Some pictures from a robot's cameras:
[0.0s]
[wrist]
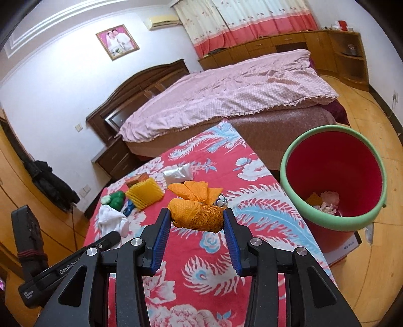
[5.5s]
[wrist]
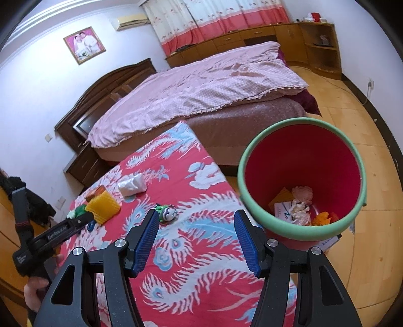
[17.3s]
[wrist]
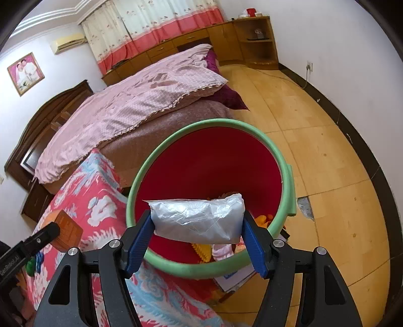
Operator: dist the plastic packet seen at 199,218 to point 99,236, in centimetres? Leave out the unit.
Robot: 17.7
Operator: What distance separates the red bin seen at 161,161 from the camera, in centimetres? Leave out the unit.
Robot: 28.8
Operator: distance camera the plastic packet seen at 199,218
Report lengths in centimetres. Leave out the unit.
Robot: 10.0
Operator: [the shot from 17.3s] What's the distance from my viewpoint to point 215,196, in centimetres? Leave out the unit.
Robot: 42.2
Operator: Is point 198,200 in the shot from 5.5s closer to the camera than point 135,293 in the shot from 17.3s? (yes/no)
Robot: No
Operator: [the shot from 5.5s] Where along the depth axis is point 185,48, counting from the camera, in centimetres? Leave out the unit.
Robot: 237.3
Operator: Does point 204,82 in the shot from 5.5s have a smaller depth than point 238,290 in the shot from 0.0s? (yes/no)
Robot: No
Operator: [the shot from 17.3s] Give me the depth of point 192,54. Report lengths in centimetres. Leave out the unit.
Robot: 100.4
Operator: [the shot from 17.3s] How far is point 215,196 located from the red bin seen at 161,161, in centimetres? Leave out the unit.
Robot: 19.7
